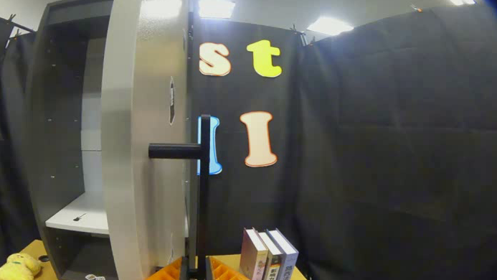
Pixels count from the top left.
(1) i need the depth for the spot at 267,258
(A) 21.4 inches
(B) 10.8 inches
Solution: A
(2) What's the range from the camera to the spot at 28,276?
(A) 5.6 inches
(B) 8.8 inches
(C) 13.9 inches
Solution: C
(3) Is the cabinet at 67,129 nearer to the camera than the spot at 350,61, or the other way round?
(A) the cabinet at 67,129
(B) the spot at 350,61
Solution: A
(4) i need the depth for the pale shelf at 84,214
(A) 4.3 inches
(B) 18.4 inches
(C) 37.8 inches
(D) 8.9 inches
Solution: B
(5) Let me know the depth of the spot at 100,192.
(A) 9.0 inches
(B) 25.2 inches
(C) 15.0 inches
Solution: B
